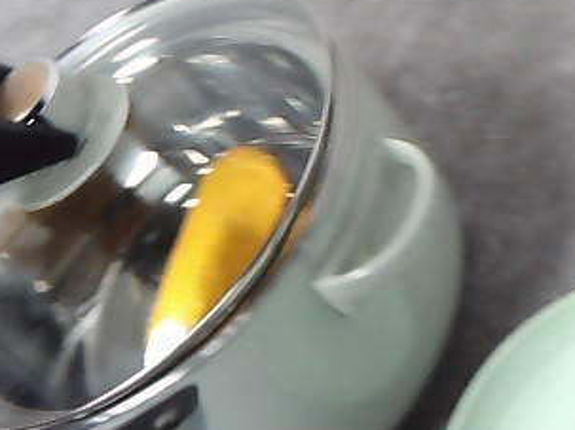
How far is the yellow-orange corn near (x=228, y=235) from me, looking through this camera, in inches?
17.2 in
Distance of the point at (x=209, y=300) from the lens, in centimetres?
41.7 cm
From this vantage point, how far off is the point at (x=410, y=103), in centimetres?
54.1 cm
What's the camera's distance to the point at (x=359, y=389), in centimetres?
36.1 cm
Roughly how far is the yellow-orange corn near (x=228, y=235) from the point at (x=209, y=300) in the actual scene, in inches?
1.5 in
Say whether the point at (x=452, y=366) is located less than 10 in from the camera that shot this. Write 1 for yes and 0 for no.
0
